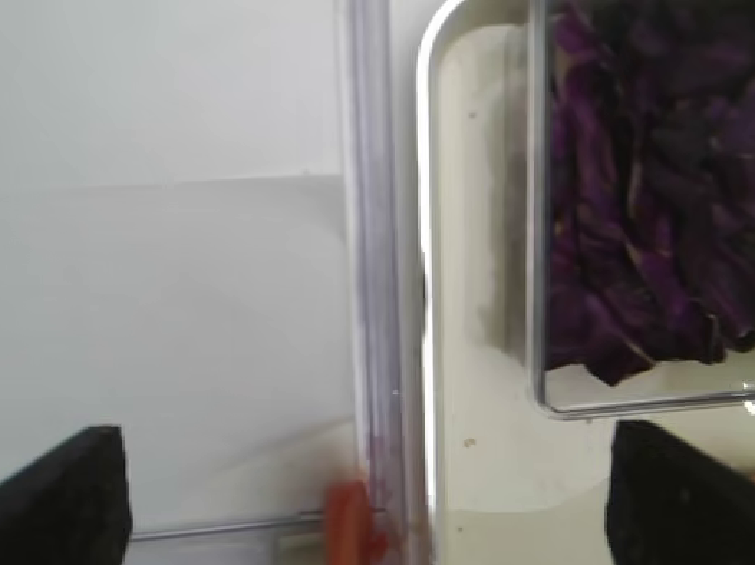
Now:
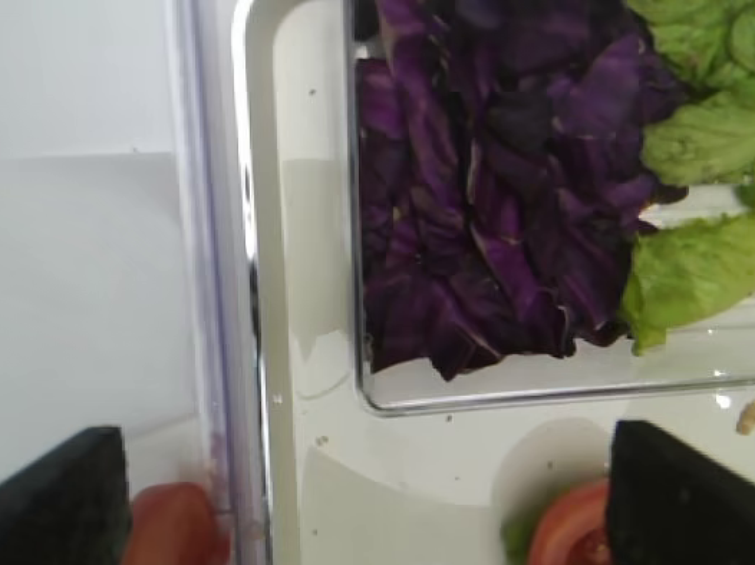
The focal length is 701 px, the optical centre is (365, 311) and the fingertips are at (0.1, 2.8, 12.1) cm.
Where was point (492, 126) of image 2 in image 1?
[659, 146]
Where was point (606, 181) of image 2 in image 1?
out of view
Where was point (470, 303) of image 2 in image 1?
[624, 313]
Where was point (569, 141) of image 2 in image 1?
[724, 159]
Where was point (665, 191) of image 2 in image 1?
out of view
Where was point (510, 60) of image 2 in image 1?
[669, 84]
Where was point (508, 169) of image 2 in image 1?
[667, 186]
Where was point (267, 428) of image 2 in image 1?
[433, 428]
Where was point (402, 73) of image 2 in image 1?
[571, 98]
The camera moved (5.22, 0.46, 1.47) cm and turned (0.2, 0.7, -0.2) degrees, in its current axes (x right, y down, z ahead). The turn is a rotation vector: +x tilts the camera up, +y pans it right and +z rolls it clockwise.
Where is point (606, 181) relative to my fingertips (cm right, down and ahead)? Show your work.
In image 1: out of view, so can't triangulate
Estimated depth ≈ 22.8 cm
Right of the camera = (x - centre x) · depth / focal length = (606 - 365) · 22.8 / 701 = 7.8 cm
Down from the camera = (y - centre y) · depth / focal length = (181 - 311) · 22.8 / 701 = -4.2 cm
From the fingertips = (right, down, depth) - fingertips = (7.8, -4.2, 22.8) - (0.1, 2.8, 12.1) = (7.7, -7.0, 10.7) cm
Between the fingers? no
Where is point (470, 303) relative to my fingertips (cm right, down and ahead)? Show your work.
In image 1: (624, 313)
Lens distortion: small
Without the rotation = (624, 313) rotated by (-0.2, -0.7, 0.2) degrees = (614, 316)
Parallax in x = 614 - 470 = 144 px
Pixels from centre = 614 - 365 = 249 px
Depth = (focal length · move right - pixels from centre · move ahead) / parallax = (701 · 5.22 - 249 · 1.47) / 144 = (3659.22 - 366.03) / 144 = 3293.19 / 144 = 22.9 cm
Right of the camera = (x - centre x) · depth / focal length = (470 - 365) · 22.9 / 701 = 3.4 cm
Down from the camera = (y - centre y) · depth / focal length = (303 - 311) · 22.9 / 701 = -0.3 cm
From the fingertips = (right, down, depth) - fingertips = (3.4, -0.3, 22.9) - (0.1, 2.8, 12.1) = (3.3, -3.1, 10.8) cm
Between the fingers? no
